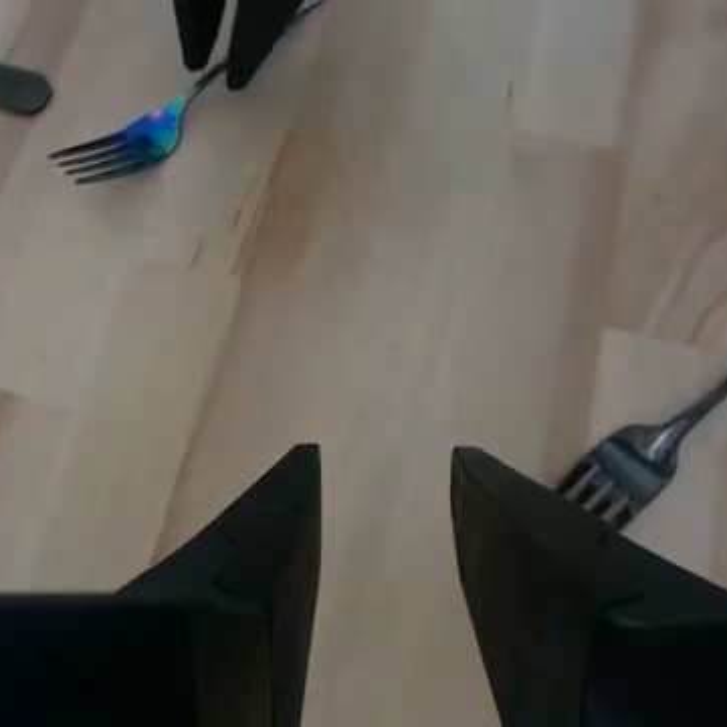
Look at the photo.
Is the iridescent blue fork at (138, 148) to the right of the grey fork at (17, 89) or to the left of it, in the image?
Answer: right
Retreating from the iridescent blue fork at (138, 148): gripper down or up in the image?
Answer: down
